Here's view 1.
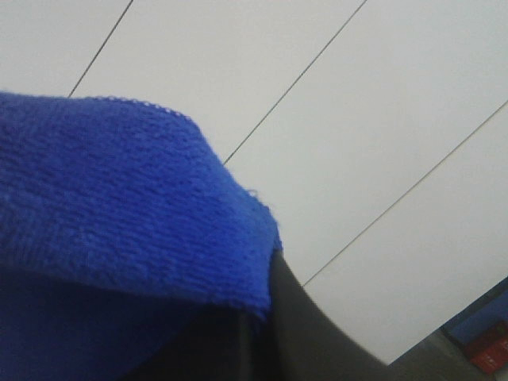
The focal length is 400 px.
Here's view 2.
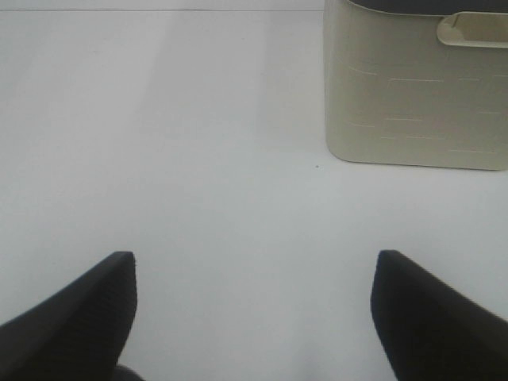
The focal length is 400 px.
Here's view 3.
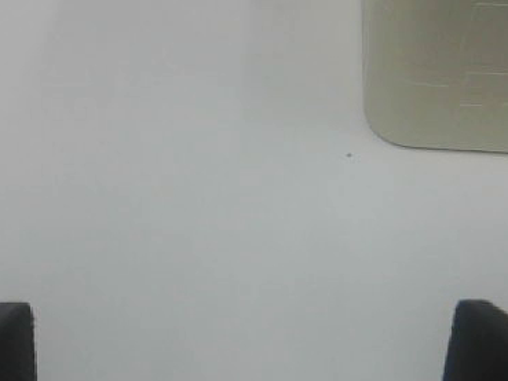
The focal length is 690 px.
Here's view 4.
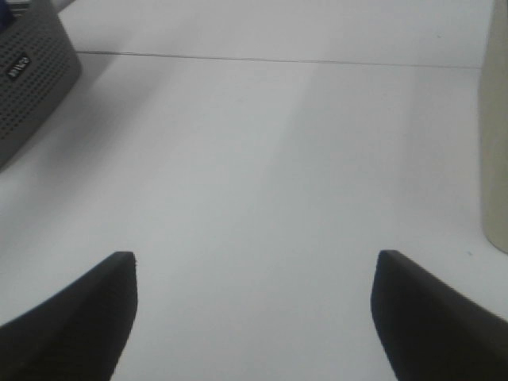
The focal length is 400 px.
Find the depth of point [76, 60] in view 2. I'd say 585 mm.
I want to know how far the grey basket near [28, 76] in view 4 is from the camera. 631 mm from the camera.
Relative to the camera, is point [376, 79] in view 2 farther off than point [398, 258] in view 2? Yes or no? Yes.
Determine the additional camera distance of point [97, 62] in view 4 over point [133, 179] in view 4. Estimated 231 mm.
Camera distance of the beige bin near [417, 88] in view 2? 360 mm, roughly.
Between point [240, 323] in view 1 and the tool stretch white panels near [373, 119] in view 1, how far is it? My estimate is 845 mm.
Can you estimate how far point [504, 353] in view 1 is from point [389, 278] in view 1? About 1579 mm.
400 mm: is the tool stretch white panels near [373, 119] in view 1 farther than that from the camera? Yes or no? Yes.
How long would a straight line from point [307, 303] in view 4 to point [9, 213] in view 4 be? Approximately 406 mm.
